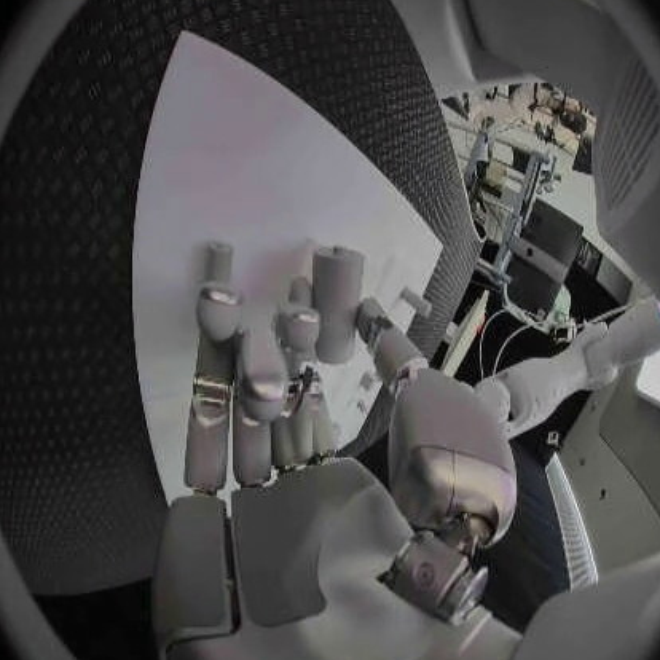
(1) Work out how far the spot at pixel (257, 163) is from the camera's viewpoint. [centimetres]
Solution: approx. 10.2 cm
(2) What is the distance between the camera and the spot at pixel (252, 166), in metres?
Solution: approx. 0.102 m
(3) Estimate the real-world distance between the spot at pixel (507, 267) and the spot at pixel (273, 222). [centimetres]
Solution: approx. 136.5 cm
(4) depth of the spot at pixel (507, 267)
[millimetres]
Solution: approx. 954 mm
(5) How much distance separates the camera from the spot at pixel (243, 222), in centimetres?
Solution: approx. 11.3 cm
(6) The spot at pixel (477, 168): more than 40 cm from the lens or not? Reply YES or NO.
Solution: YES
